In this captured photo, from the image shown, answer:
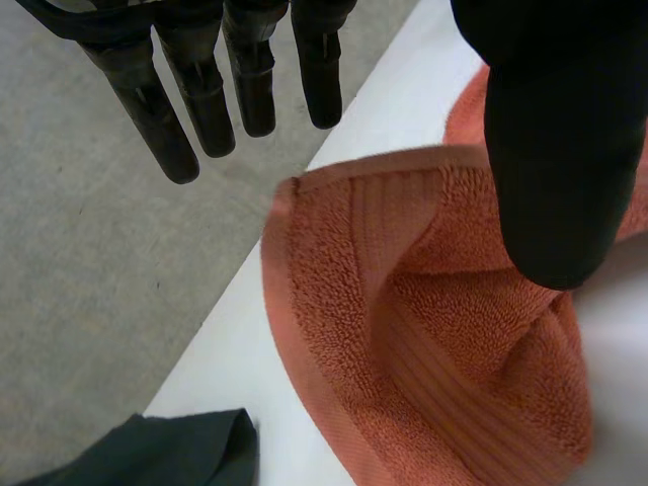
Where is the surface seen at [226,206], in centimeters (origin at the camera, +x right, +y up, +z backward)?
(-17.7, 7.3, -71.4)

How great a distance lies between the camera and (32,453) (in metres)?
0.60

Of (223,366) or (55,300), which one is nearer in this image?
(223,366)

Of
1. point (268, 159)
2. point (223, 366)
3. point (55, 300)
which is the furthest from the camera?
point (268, 159)

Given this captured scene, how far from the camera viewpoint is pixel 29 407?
592mm

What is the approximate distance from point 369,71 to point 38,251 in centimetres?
69.0

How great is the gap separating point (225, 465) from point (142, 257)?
43.5cm

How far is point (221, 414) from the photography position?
13.73 inches

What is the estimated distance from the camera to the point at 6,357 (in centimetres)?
57.7

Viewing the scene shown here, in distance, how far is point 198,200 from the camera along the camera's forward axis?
692mm

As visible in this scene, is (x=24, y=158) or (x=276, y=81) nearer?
(x=24, y=158)

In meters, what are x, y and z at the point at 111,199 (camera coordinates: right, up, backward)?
(-0.340, 0.074, -0.630)

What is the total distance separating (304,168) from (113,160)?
1.089ft

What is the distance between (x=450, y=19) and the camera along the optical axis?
0.63m

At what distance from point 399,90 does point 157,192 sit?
0.43 meters

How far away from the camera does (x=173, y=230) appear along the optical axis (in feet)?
2.21

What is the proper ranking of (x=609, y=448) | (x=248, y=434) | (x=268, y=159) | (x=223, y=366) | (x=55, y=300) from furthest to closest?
(x=268, y=159), (x=55, y=300), (x=223, y=366), (x=248, y=434), (x=609, y=448)

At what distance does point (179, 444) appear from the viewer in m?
0.34

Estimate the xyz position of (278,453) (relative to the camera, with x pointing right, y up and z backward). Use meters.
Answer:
(-0.037, -0.165, -0.315)

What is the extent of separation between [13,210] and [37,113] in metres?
0.15

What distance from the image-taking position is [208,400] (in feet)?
1.57

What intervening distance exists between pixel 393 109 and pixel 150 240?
0.44 meters

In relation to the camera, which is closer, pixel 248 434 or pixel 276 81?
pixel 248 434
